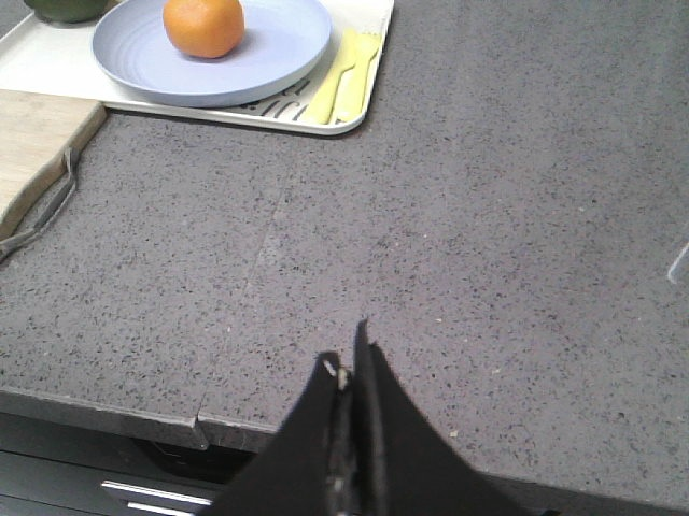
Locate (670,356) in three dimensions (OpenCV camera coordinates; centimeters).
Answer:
(19.7, 6.6, 32.0)

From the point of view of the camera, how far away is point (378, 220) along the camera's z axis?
1.280 feet

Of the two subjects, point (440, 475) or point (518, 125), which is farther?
point (518, 125)

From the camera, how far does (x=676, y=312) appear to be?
13.40 inches

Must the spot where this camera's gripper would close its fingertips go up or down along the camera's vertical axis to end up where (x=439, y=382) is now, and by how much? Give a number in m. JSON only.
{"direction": "down", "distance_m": 0.047}

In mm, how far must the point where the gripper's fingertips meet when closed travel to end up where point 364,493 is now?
28

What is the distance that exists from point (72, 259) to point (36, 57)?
0.922ft

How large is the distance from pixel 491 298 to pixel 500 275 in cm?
2.0

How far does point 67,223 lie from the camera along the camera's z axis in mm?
388

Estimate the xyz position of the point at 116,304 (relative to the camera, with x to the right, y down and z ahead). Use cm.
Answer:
(-14.4, 3.8, 34.3)

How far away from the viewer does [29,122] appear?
440 millimetres

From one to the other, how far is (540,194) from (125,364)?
0.316m

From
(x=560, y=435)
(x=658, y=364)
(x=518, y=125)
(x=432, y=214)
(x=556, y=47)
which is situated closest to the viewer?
(x=560, y=435)

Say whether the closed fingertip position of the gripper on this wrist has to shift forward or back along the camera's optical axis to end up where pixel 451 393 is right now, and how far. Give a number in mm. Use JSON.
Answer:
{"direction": "forward", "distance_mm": 187}

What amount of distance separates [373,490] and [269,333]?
0.263m

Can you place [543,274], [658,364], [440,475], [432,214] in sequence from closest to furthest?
[440,475]
[658,364]
[543,274]
[432,214]

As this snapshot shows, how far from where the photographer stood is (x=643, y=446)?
28.5 cm

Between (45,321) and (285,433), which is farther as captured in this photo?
(45,321)

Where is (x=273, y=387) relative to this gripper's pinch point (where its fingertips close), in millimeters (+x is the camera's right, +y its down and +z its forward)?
(-42, 50, 189)

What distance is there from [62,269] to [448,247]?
0.264m

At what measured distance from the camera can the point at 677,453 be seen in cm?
28.3

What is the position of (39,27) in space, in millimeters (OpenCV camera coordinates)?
(-321, -233, 569)

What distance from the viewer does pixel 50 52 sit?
53.7 centimetres

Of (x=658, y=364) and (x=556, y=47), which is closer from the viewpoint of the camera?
(x=658, y=364)

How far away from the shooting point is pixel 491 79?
51.2cm

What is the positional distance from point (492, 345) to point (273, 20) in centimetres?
43.0

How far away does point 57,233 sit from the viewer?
0.381 m
